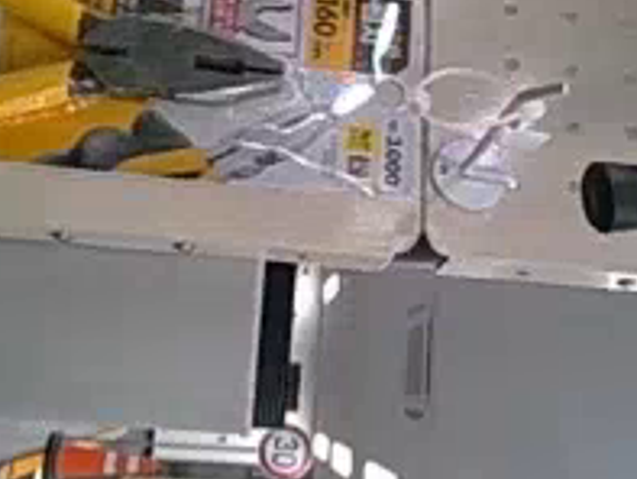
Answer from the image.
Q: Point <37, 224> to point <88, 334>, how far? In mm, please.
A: 53mm.
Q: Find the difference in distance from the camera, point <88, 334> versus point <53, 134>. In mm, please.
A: 91mm.
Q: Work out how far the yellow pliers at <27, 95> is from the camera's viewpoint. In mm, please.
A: 202mm.
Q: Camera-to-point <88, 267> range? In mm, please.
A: 304mm.
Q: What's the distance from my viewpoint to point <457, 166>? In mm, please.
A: 304mm.
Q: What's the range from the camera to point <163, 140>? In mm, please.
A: 214mm.
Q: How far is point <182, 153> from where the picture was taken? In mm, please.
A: 215mm.
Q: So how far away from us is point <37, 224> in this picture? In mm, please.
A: 280mm.
